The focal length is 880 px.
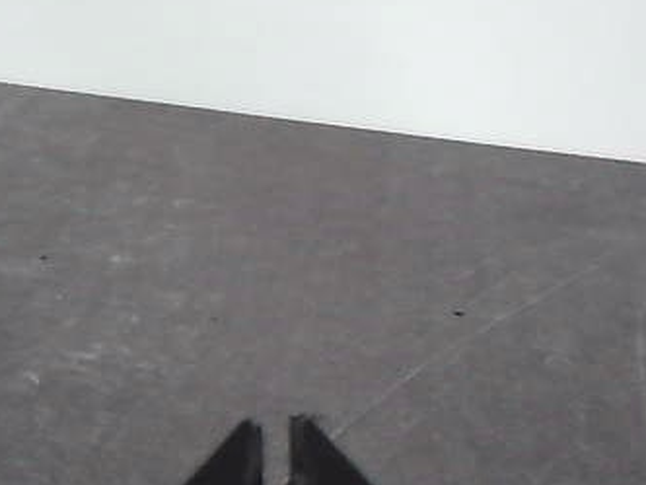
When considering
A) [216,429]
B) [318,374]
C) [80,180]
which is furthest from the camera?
[80,180]

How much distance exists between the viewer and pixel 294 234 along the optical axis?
53.3 cm

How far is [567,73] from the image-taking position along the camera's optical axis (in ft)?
2.30

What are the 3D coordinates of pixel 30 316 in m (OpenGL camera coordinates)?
(-0.141, -0.036, -0.416)

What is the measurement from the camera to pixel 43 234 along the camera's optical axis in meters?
0.49

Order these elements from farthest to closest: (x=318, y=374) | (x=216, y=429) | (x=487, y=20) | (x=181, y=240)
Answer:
(x=487, y=20) > (x=181, y=240) > (x=318, y=374) > (x=216, y=429)

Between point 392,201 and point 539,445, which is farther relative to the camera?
point 392,201

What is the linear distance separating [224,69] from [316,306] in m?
0.32

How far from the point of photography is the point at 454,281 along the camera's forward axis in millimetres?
502

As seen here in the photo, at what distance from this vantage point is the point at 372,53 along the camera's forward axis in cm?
70.1

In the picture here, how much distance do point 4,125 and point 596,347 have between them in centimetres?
43.4

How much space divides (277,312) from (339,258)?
0.08 meters

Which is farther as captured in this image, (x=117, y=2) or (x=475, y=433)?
(x=117, y=2)

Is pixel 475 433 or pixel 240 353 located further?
pixel 240 353

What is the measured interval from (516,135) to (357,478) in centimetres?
64.7

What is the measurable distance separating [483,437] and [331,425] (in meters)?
0.07

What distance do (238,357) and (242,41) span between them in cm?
36.4

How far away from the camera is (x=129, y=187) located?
1.847 ft

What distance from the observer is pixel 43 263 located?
462 millimetres

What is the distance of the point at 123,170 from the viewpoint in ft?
1.93

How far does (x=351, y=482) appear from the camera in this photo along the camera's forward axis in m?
0.10

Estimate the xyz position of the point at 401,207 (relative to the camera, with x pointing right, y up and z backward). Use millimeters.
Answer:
(53, 23, -591)

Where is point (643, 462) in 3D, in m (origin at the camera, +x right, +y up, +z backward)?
(0.133, -0.091, -0.376)
